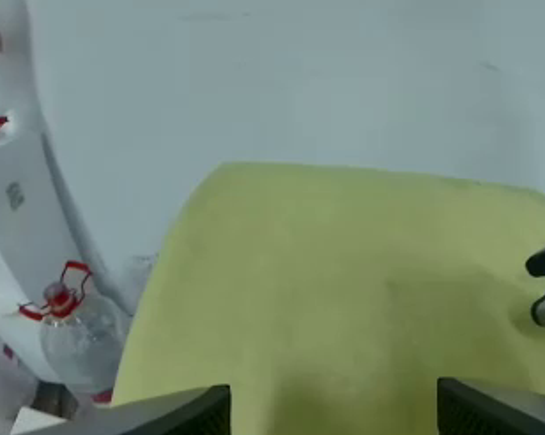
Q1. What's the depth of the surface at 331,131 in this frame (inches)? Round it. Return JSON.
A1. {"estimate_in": 27}

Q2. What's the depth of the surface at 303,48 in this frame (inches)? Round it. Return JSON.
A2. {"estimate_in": 24}

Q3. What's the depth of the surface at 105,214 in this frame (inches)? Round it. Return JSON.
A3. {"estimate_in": 32}

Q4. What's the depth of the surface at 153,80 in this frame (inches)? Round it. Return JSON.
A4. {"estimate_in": 25}

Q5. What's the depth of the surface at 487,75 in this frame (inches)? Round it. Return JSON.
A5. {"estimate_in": 23}

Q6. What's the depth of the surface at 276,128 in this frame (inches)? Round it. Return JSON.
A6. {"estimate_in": 27}

